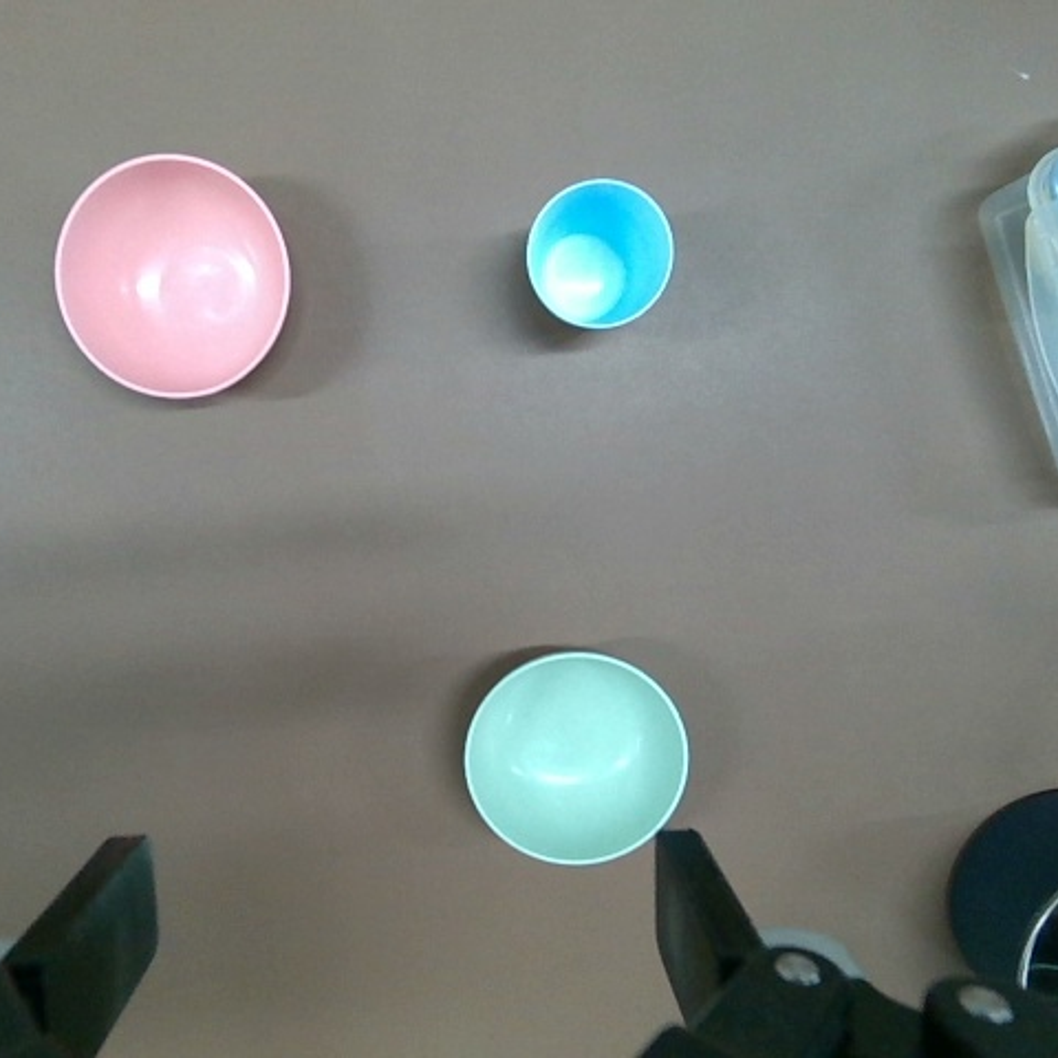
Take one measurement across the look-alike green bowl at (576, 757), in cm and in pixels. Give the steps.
True span ≈ 13.6 cm
Opposite edges: (499, 836), (653, 682)
Span in the image = sqrt((653 - 499)^2 + (836 - 682)^2) = 218 px
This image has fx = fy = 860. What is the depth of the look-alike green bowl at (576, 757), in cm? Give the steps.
Depth = focal length * true span / span in the image = 860 * 13.6 / 218 = 53.7 cm
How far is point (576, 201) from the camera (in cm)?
48.6
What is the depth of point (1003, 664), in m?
0.55
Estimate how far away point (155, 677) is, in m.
0.57
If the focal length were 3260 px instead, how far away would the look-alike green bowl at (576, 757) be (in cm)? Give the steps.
Depth = focal length * true span / span in the image = 3260 * 13.6 / 218 = 203.4 cm
